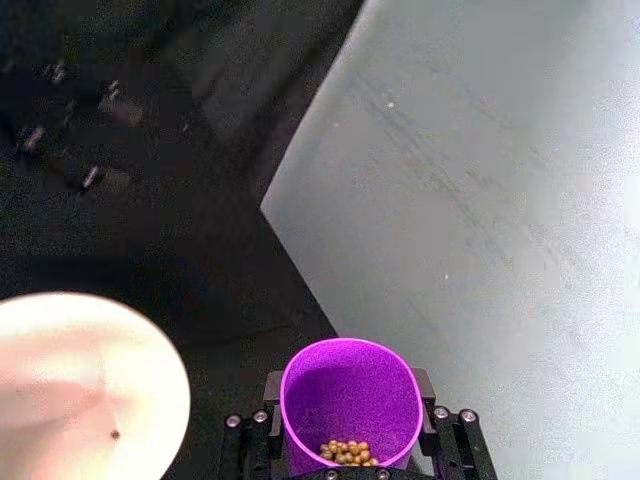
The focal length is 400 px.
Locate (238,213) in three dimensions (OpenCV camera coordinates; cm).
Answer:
(-11.1, -3.7, 54.3)

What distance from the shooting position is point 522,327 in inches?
24.20

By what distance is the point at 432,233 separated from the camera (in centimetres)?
71.4

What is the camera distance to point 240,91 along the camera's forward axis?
84.3 centimetres

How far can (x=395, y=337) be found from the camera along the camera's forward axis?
773 millimetres

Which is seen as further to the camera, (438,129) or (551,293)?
(438,129)

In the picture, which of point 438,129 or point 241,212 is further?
point 438,129

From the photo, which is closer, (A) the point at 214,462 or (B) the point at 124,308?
(B) the point at 124,308

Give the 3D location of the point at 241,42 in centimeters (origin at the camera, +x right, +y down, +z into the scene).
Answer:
(-15.6, -39.7, 78.4)

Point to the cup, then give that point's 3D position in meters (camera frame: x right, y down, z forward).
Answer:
(349, 399), at (0.013, 0.067, 0.164)

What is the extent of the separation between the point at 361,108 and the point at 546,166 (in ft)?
1.24

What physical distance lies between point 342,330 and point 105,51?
693 millimetres

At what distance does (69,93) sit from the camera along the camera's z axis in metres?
0.32

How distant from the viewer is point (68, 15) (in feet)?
2.10

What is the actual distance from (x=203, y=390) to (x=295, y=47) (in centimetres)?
68.3

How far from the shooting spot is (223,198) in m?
0.55

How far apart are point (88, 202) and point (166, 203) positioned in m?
0.09

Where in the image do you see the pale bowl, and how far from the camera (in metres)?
(80,391), 0.267 metres

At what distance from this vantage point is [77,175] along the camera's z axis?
301mm
